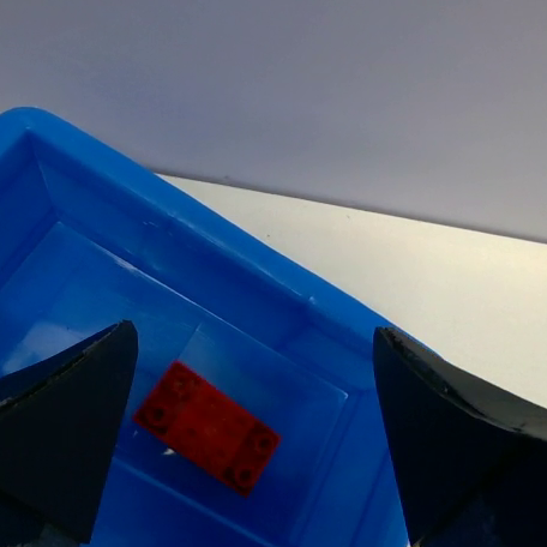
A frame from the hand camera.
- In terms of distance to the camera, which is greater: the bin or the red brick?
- The farther one is the red brick.
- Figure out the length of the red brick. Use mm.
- My estimate is 61 millimeters.
